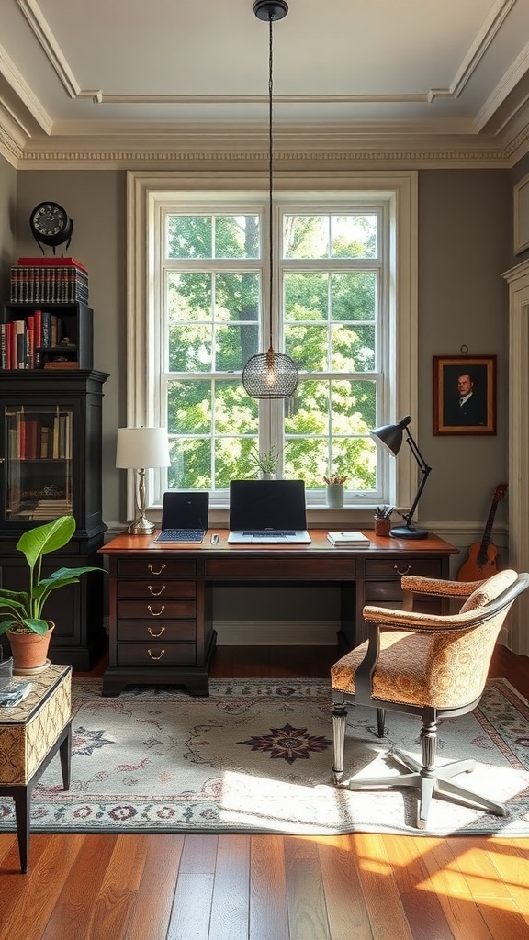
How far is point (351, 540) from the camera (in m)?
3.700
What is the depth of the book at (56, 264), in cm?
394.7
